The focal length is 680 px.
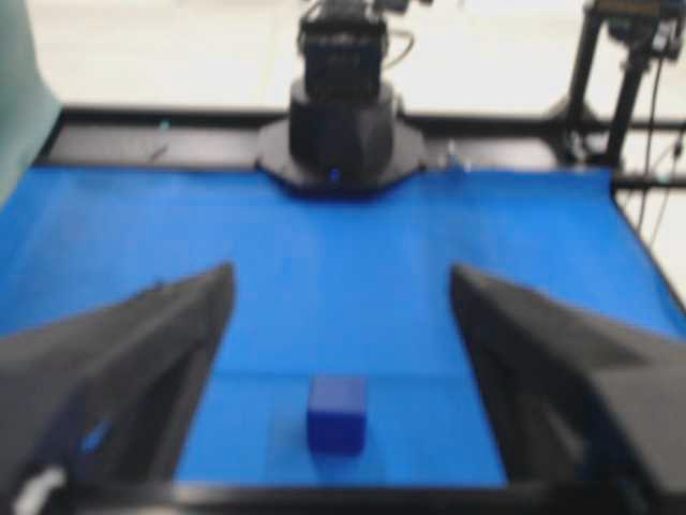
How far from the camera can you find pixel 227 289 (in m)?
0.163

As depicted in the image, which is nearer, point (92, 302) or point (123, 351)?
point (123, 351)

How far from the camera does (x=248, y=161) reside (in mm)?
791

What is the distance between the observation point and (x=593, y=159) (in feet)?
2.739

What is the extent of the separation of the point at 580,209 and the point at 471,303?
64.2 cm

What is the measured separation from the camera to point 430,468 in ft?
1.504

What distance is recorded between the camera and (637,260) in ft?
2.182

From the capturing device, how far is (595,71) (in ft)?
3.615

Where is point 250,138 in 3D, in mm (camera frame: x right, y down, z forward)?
(-103, -145, 871)

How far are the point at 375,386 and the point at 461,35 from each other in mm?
1284

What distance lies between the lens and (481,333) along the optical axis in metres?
0.140

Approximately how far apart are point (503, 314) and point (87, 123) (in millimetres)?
873

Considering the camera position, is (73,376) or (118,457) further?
(118,457)

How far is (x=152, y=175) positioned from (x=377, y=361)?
37.2cm

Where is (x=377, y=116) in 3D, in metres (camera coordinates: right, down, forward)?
(0.050, -0.147, 0.735)

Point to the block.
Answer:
(338, 411)

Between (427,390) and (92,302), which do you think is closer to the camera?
(427,390)

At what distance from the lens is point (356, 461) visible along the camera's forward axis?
461mm
